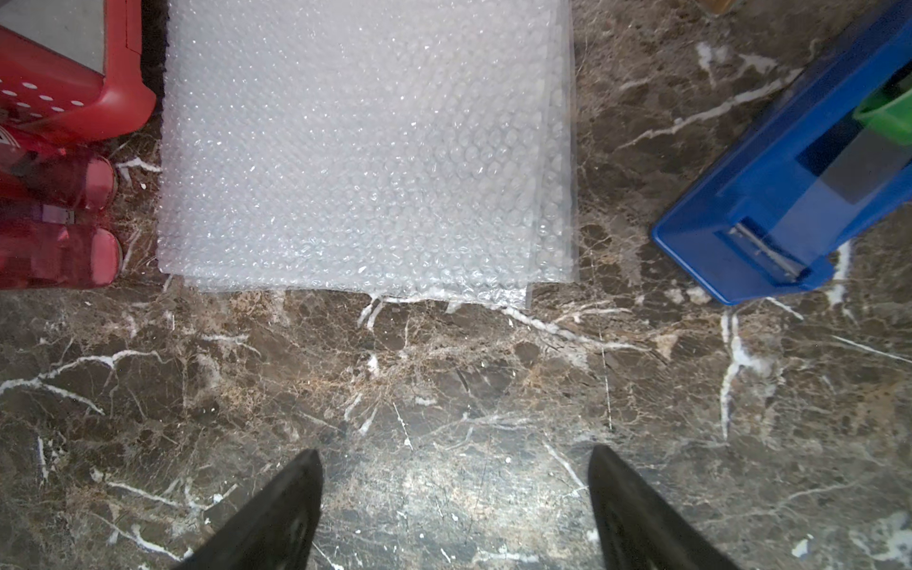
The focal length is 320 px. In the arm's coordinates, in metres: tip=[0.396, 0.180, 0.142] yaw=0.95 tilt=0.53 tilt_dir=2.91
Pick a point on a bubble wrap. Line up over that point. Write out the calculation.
Bubble wrap: pixel (365, 133)
Going straight down, the gripper lands at: (497, 367)
Offset right in the image ≈ -0.094 m
Offset up in the image ≈ 0.156 m
Image right, in the arm's axes = (cos(yaw), sin(yaw)) = (cos(0.95), sin(0.95)) = (0.582, 0.813)
Image up, in the arm's axes = (-sin(yaw), cos(yaw)) = (-0.813, 0.582)
Move = offset right · image right + offset up · image up = -0.094 · (0.582, 0.813) + 0.156 · (-0.813, 0.582) = (-0.182, 0.014) m
Goal = tip + move = (0.396, 0.180) + (-0.182, 0.014) = (0.214, 0.194) m
Length of the move = √((-0.182)² + 0.014²) = 0.183 m
Lined up already (within 0.02 m)? 0.183 ≥ 0.02, so no
